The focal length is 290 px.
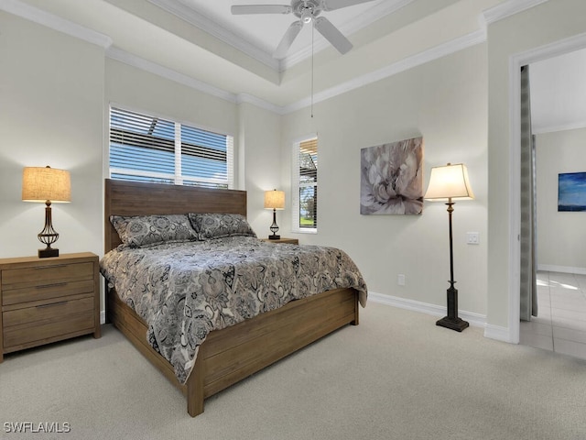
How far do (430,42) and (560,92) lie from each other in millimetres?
2680

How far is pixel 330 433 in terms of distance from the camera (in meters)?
1.48

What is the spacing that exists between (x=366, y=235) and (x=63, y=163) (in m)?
3.45

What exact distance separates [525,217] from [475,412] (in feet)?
7.04

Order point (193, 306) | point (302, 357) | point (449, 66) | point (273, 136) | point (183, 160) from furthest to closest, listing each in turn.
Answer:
point (273, 136), point (183, 160), point (449, 66), point (302, 357), point (193, 306)

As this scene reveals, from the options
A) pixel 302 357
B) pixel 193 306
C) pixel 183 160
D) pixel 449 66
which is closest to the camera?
pixel 193 306

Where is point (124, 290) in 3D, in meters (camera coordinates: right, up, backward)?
(-1.33, -0.55, -2.28)

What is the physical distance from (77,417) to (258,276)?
1238 mm

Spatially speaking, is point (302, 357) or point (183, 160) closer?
point (302, 357)

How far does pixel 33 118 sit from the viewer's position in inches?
104

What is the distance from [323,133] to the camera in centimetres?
431

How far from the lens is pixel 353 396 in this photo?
5.81 ft

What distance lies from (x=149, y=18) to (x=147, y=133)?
4.23 ft

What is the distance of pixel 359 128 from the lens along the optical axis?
152 inches

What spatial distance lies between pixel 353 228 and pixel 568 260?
471 cm

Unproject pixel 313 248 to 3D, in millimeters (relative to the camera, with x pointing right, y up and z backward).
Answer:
(189, -264, -2639)

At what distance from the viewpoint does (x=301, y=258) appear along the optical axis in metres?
2.36

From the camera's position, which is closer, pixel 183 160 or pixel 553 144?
pixel 183 160

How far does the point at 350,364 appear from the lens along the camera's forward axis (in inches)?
84.7

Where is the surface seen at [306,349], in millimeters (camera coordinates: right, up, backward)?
(110, -1072, -2385)

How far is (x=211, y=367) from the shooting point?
171 centimetres

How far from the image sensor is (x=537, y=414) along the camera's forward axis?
5.27 feet

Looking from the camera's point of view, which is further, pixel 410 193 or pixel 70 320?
pixel 410 193
